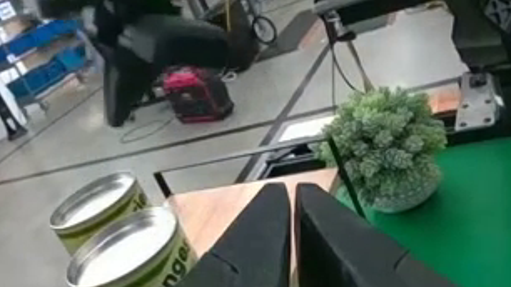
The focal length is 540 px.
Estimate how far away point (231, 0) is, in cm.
525.1
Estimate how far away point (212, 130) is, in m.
3.866
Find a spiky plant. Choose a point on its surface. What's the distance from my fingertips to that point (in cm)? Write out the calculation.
Where the fingertips would meet: pixel (292, 206), depth: about 11.0 cm
Spiky plant: pixel (381, 146), depth: about 58.3 cm
Forward = object depth - fingertip depth = 58.3 - 11.0 = 47.3 cm
Right of the fingertips: about 14.0 cm
Down from the fingertips: about 1.8 cm
Distance = sqrt(forward^2 + right^2 + down^2) = sqrt(47.3^2 + 14.0^2 + 1.8^2) = 49.4 cm
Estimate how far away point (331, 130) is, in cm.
61.0
